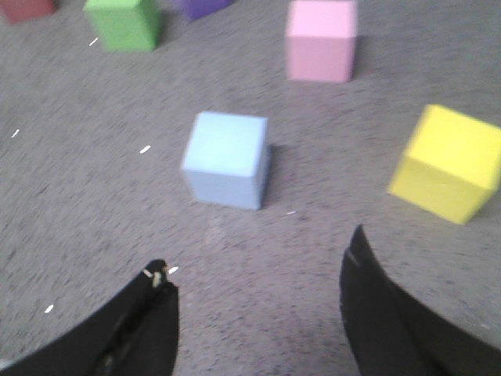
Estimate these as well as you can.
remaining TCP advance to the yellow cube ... 0.177 metres
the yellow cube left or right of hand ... right
